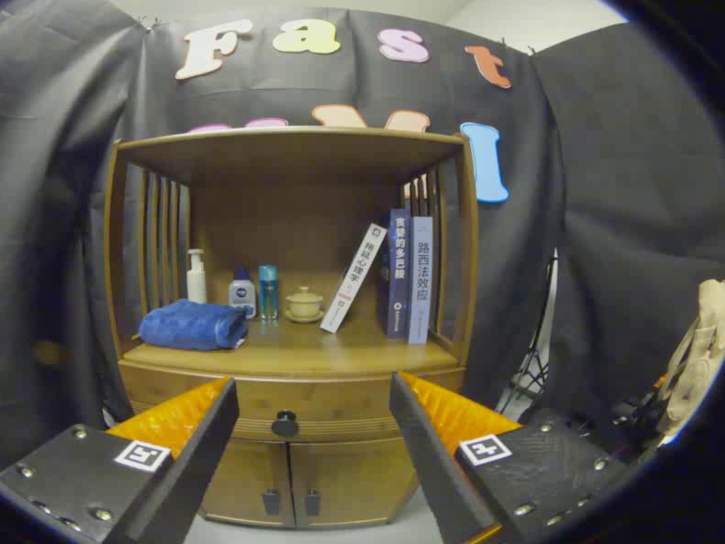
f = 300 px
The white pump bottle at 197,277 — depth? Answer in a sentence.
The depth of the white pump bottle at 197,277 is 58.8 cm.

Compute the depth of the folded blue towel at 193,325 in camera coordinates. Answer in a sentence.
The range from the camera to the folded blue towel at 193,325 is 41.6 cm.

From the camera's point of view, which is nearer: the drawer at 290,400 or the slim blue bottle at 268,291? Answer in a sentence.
Between the drawer at 290,400 and the slim blue bottle at 268,291, the one more in the foreground is the drawer.

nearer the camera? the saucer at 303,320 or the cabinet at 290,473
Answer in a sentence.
Checking the saucer at 303,320 against the cabinet at 290,473, the one with less depth is the cabinet.

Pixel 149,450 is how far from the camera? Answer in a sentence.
Pixel 149,450 sits 5.6 cm from the camera.

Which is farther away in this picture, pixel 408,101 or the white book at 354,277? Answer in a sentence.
As for pixel 408,101 and the white book at 354,277, the farther away is pixel 408,101.

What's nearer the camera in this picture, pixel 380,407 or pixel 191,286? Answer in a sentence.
Between pixel 380,407 and pixel 191,286, the lens is nearest to pixel 380,407.

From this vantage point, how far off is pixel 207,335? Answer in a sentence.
Relative to the camera, pixel 207,335 sits at a depth of 41.5 cm.

